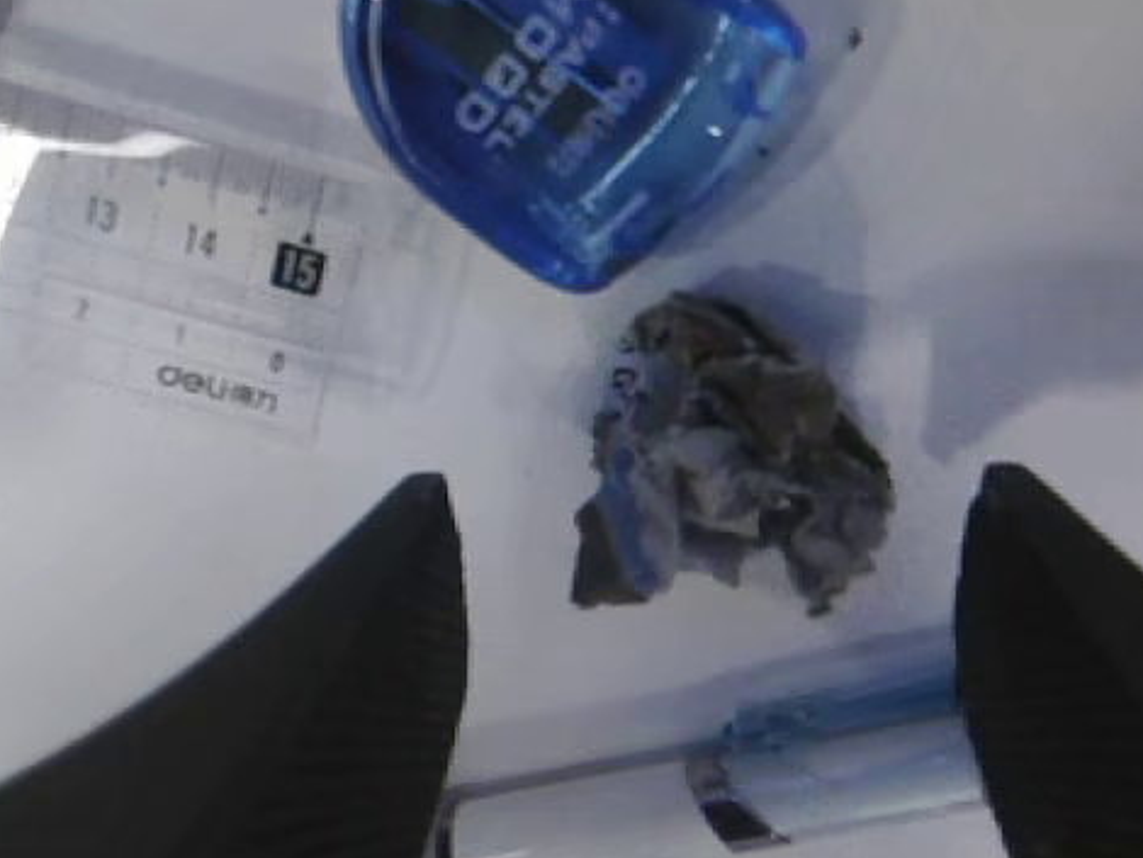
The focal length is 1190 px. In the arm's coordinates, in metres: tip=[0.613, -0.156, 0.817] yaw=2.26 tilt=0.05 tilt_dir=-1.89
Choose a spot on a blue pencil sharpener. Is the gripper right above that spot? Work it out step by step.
Blue pencil sharpener: pixel (570, 69)
Going straight down, the gripper lands at: (705, 504)
Offset right in the image ≈ -0.013 m
Offset up in the image ≈ 0.043 m
Image right, in the arm's axes = (cos(yaw), sin(yaw)) = (cos(2.26), sin(2.26)) = (-0.636, 0.772)
Image up, in the arm's axes = (-sin(yaw), cos(yaw)) = (-0.772, -0.636)
Move = offset right × image right + offset up × image up = -0.013 × (-0.636, 0.772) + 0.043 × (-0.772, -0.636) = (-0.025, -0.037) m
New position = tip + move = (0.613, -0.156) + (-0.025, -0.037) = (0.588, -0.193) m
Distance to move = √((-0.025)² + (-0.037)²) = 0.045 m
Lined up (within 0.02 m)? 0.045 ≥ 0.02, so no
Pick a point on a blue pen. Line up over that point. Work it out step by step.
Blue pen: pixel (738, 796)
Going straight down, the gripper lands at: (705, 504)
Offset right in the image ≈ 0.004 m
Offset up in the image ≈ -0.045 m
Image right, in the arm's axes = (cos(yaw), sin(yaw)) = (cos(2.26), sin(2.26)) = (-0.636, 0.772)
Image up, in the arm's axes = (-sin(yaw), cos(yaw)) = (-0.772, -0.636)
Move = offset right × image right + offset up × image up = 0.004 × (-0.636, 0.772) + (-0.045) × (-0.772, -0.636) = (0.032, 0.032) m
New position = tip + move = (0.613, -0.156) + (0.032, 0.032) = (0.645, -0.124) m
Distance to move = √(0.032² + 0.032²) = 0.045 m
Lined up before the move (within 0.02 m)? 0.045 ≥ 0.02, so no
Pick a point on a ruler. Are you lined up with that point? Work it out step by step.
Ruler: pixel (156, 288)
Going straight down, the gripper lands at: (705, 504)
Offset right in the image ≈ -0.057 m
Offset up in the image ≈ 0.017 m
Image right, in the arm's axes = (cos(yaw), sin(yaw)) = (cos(2.26), sin(2.26)) = (-0.636, 0.772)
Image up, in the arm's axes = (-sin(yaw), cos(yaw)) = (-0.772, -0.636)
Move = offset right × image right + offset up × image up = -0.057 × (-0.636, 0.772) + 0.017 × (-0.772, -0.636) = (0.023, -0.055) m
New position = tip + move = (0.613, -0.156) + (0.023, -0.055) = (0.636, -0.211) m
Distance to move = √(0.023² + (-0.055)²) = 0.060 m
Lined up (within 0.02 m)? 0.060 ≥ 0.02, so no
